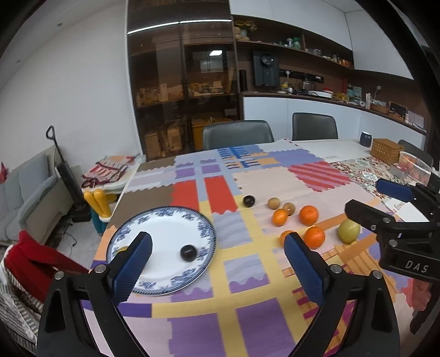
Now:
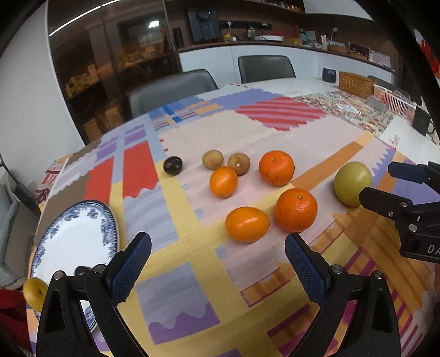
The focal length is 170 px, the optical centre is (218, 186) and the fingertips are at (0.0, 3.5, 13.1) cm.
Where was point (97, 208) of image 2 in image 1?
[193, 214]
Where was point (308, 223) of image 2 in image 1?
[318, 244]
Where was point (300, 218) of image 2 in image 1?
[314, 241]
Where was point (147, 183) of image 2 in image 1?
[229, 207]
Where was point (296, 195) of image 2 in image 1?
[315, 229]
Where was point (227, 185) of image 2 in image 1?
[282, 219]
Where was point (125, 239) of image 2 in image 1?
[216, 237]
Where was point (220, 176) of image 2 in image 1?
[279, 214]
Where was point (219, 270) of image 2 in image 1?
[273, 259]
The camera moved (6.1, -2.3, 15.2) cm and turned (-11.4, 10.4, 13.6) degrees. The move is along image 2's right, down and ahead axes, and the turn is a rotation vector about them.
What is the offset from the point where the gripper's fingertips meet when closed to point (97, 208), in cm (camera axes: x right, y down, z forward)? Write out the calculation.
Match in image 1: (193, 214)
Lens distortion: too large to triangulate
Depth by eye ≈ 19.2 cm
Right of the camera ≈ -16.9 cm
Down from the camera ≈ 3.0 cm
From the fingertips = (right, down, depth) − fingertips = (-16.9, 3.0, 19.2) − (0.0, 3.5, 13.1) = (-16.9, -0.5, 6.1) cm
Is that point where the fingertips would close? no
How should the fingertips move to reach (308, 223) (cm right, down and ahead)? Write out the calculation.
Match in image 1: (318, 244)
Lens distortion: too large to triangulate
Depth by eye ≈ 12.9 cm
Right of the camera ≈ 7.8 cm
Down from the camera ≈ 3.1 cm
From the fingertips = (right, down, depth) − fingertips = (7.8, 3.1, 12.9) − (0.0, 3.5, 13.1) = (7.8, -0.4, -0.2) cm
Is that point where the fingertips would close? no
